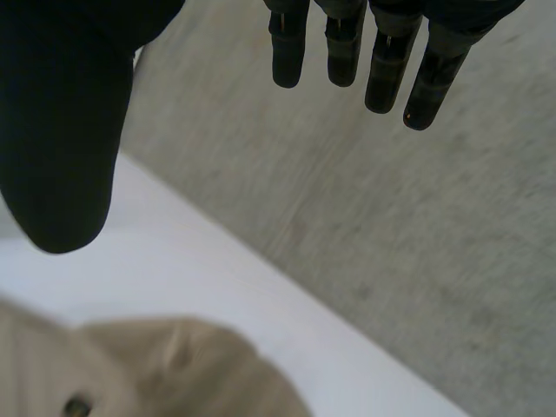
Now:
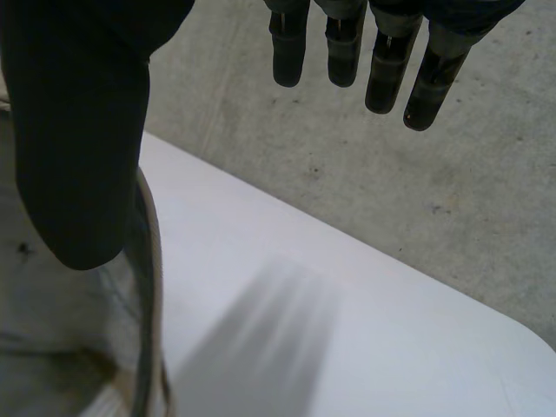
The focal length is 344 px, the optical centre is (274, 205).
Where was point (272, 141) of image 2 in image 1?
[330, 258]
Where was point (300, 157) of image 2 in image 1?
[353, 276]
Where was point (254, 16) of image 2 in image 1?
[331, 158]
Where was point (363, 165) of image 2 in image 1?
[409, 294]
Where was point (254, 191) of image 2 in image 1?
[309, 299]
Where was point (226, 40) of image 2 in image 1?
[305, 171]
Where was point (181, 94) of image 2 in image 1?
[259, 205]
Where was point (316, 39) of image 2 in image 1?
[380, 185]
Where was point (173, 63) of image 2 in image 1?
[257, 180]
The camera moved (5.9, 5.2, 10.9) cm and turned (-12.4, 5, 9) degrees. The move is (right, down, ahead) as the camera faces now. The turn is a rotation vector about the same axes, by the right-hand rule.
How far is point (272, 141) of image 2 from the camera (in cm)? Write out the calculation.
In image 1: (330, 258)
Lens distortion: small
Without the rotation = (330, 258) rotated by (12.4, -5, -9) degrees = (301, 176)
Shift in y = 176 - 141 = 35 px
Pixels from centre = 176 - 205 = -29 px
Depth = (focal length * move down - pixels from centre * move ahead) / shift = (344 * 5.2 - (-29) * 10.9) / 35 = (1788.8 - (-316.1)) / 35 = 2104.9 / 35 = 60.1 cm
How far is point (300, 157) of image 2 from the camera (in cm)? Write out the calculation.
In image 1: (353, 276)
Lens distortion: small
Without the rotation = (353, 276) rotated by (12.4, -5, -9) degrees = (325, 190)
Shift in y = 190 - 157 = 33 px
Pixels from centre = 190 - 205 = -15 px
Depth = (focal length * move down - pixels from centre * move ahead) / shift = (344 * 5.2 - (-15) * 10.9) / 33 = (1788.8 - (-163.5)) / 33 = 1952.3 / 33 = 59.2 cm
